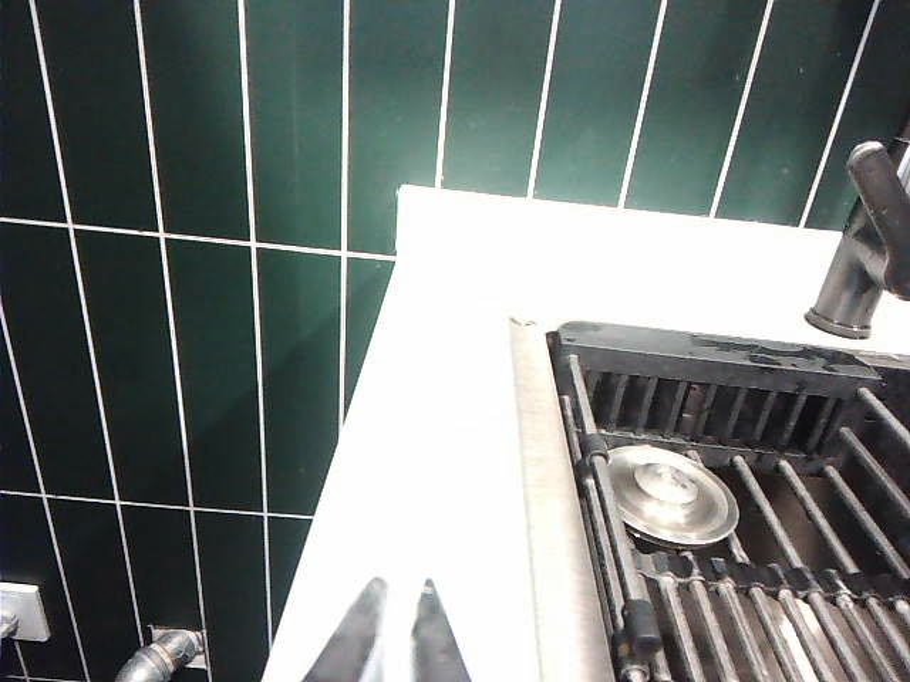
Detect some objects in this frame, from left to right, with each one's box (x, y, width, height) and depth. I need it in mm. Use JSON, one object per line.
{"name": "white wall outlet", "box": [0, 583, 50, 59], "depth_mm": 734}
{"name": "black dish rack", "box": [549, 323, 361, 359], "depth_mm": 446}
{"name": "metal sink strainer", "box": [609, 445, 130, 103], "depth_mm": 373}
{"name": "black faucet", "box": [805, 142, 105, 196], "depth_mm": 436}

